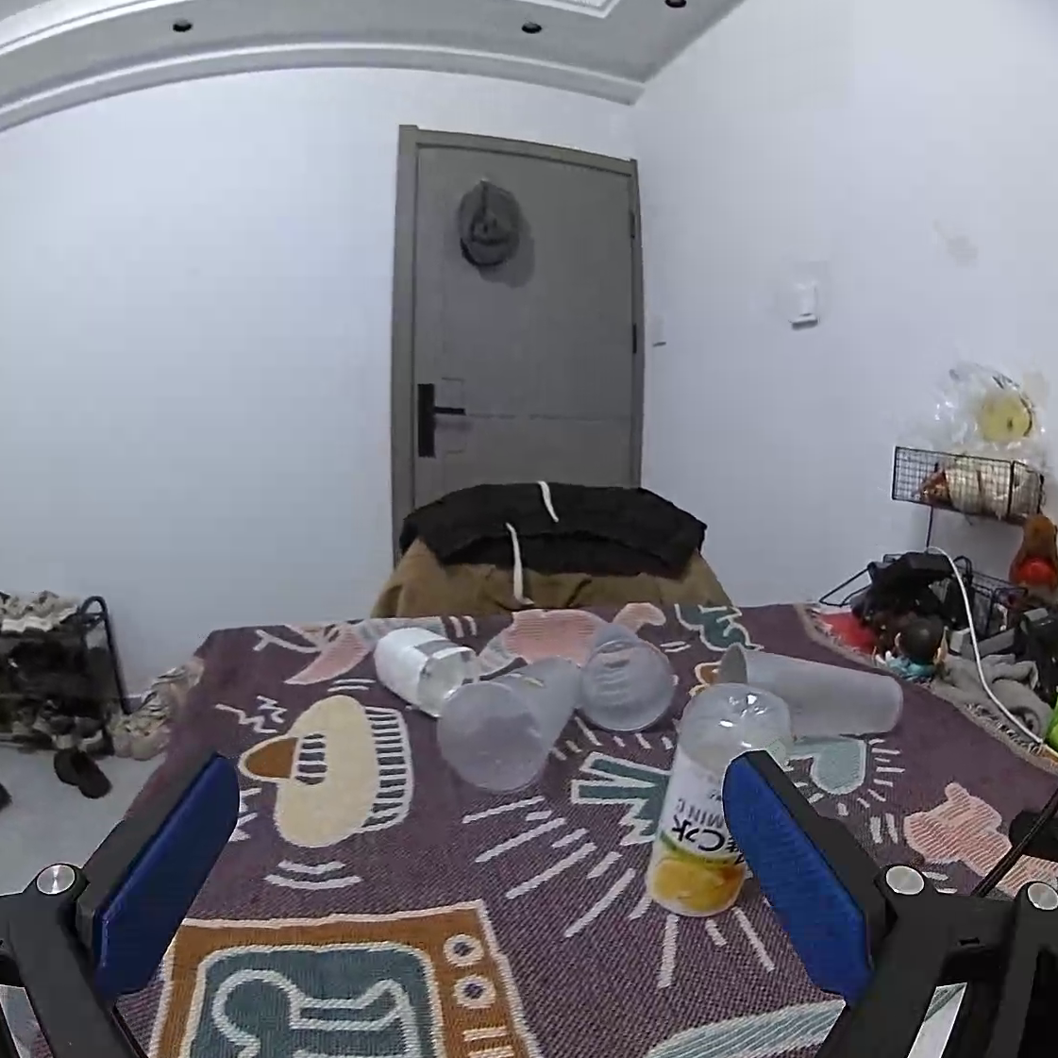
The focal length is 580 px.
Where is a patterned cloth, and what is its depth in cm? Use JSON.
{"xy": [473, 873], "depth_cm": 33.1}
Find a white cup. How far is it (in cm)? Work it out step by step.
Position in the image: (421, 665)
Opposite edges: (403, 699), (439, 635)
Span in pixels = √((439 - 403)² + (699 - 635)²) = 73 px
True span ≈ 6.9 cm
Depth = focal length × true span / span in pixels = 580 × 6.9 / 73 = 54.8 cm
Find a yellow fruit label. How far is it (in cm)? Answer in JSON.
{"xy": [709, 802], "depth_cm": 26.3}
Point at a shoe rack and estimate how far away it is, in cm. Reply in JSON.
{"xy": [34, 675], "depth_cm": 149.6}
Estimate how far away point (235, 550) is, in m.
1.80
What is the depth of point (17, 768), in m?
1.43
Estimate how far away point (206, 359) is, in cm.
161.1
